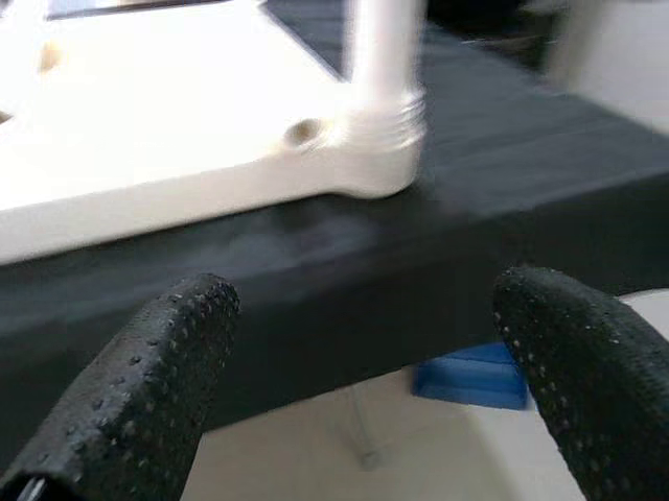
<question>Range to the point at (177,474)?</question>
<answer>Approx. 0.068m</answer>
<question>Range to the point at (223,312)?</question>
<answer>Approx. 0.090m</answer>
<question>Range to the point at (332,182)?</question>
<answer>Approx. 0.276m</answer>
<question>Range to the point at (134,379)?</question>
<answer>Approx. 0.061m</answer>
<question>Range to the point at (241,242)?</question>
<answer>Approx. 0.246m</answer>
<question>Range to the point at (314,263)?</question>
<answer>Approx. 0.235m</answer>
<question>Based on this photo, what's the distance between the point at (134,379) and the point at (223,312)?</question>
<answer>Approx. 0.030m</answer>
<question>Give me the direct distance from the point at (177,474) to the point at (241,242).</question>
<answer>Approx. 0.185m</answer>
